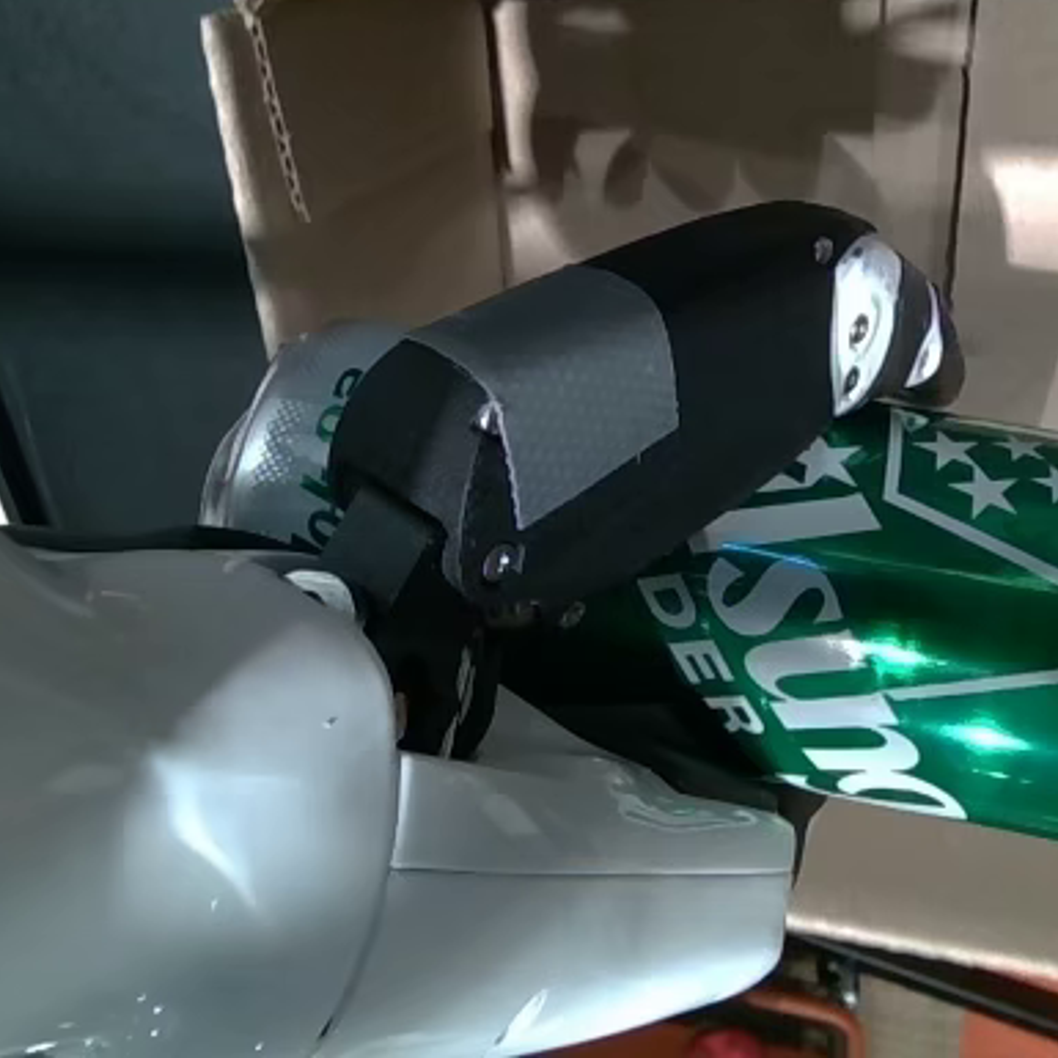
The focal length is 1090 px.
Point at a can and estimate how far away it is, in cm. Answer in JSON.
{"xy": [1045, 633], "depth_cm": 11.9}
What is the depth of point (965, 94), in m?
0.239
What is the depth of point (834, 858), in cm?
24.9
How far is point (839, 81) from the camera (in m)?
0.244
